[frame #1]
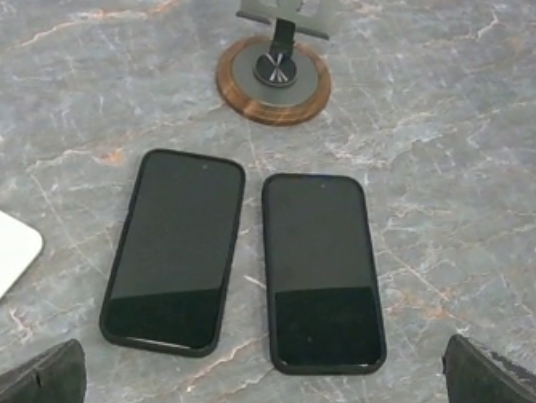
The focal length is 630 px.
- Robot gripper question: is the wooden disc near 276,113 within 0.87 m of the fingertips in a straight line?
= Yep.
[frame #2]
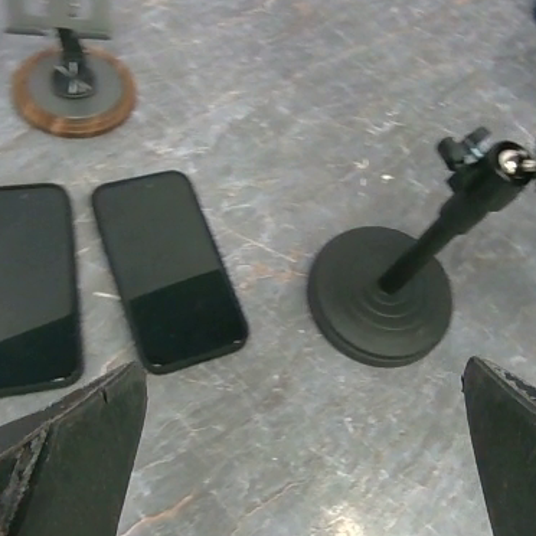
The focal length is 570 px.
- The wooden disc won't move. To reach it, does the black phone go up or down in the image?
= up
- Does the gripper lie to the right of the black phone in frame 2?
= Yep.
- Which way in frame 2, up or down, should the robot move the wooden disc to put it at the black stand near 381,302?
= down
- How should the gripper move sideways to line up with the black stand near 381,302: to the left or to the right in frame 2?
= right
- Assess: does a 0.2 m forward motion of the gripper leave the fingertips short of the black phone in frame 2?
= Nope.
